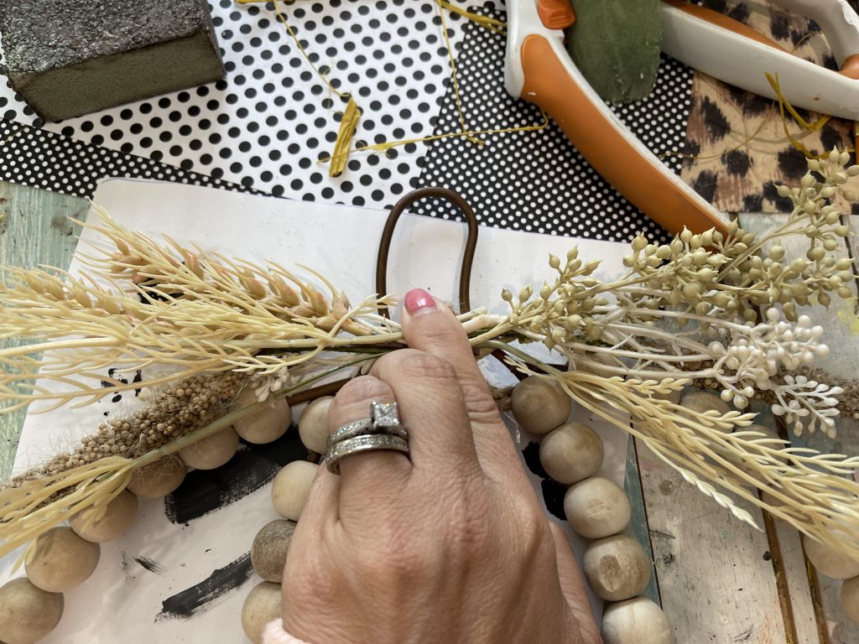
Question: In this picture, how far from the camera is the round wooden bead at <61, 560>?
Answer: About 0.262 m.

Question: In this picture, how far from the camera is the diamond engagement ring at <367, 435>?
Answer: About 0.222 m.

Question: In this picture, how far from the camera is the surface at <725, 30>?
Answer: About 0.310 m.

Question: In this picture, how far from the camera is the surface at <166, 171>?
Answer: About 0.306 m.

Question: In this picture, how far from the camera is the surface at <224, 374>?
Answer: About 0.262 m.

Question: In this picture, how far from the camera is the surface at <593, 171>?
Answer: About 0.315 m.

